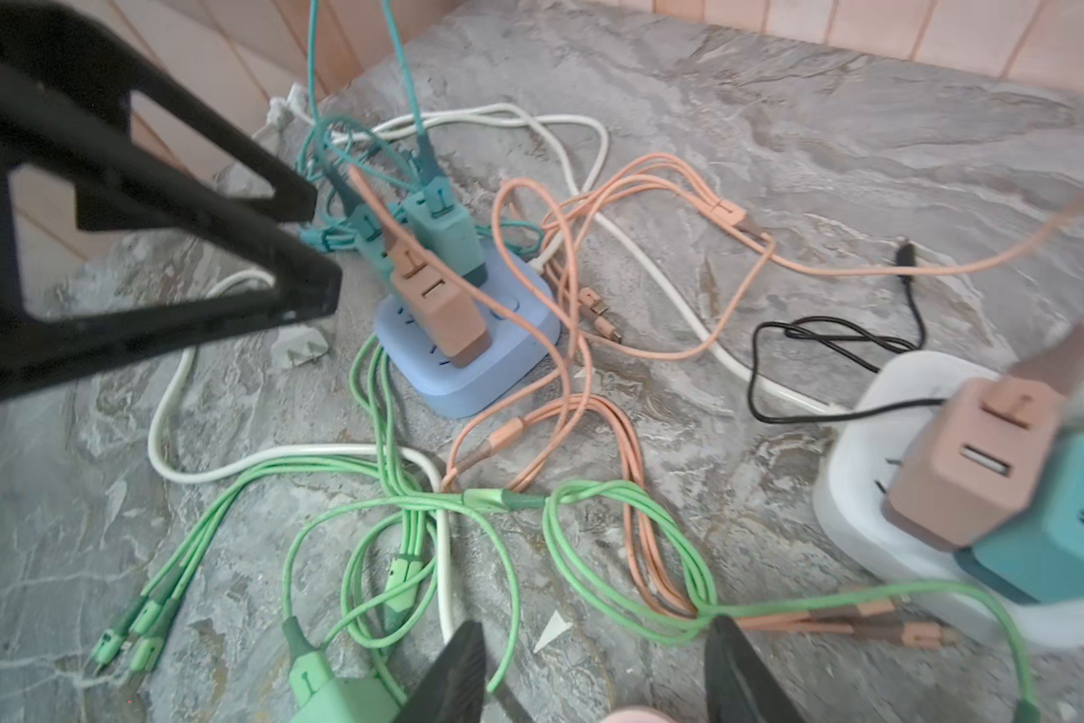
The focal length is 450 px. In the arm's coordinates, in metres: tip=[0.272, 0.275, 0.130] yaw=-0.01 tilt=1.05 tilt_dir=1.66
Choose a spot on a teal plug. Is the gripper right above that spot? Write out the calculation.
Teal plug: at (1083, 546)
Going straight down, the gripper lands at: (628, 670)
Error right in the picture ~ 0.134 m
Error up in the picture ~ 0.023 m
Picture right, in the arm's axes = (cos(yaw), sin(yaw)) = (cos(-0.01), sin(-0.01)) = (1.000, -0.010)
Picture up, in the arm's axes = (-sin(yaw), cos(yaw)) = (0.010, 1.000)
Move = error right * picture right + error up * picture up = 0.134 * (1.000, -0.010) + 0.023 * (0.010, 1.000) = (0.134, 0.022) m
Target = tip + move = (0.272, 0.275) + (0.134, 0.022) = (0.406, 0.297) m
Length of the move = sqrt(0.134**2 + 0.022**2) = 0.136 m
Lined up (within 0.02 m)? 0.136 >= 0.02, so no
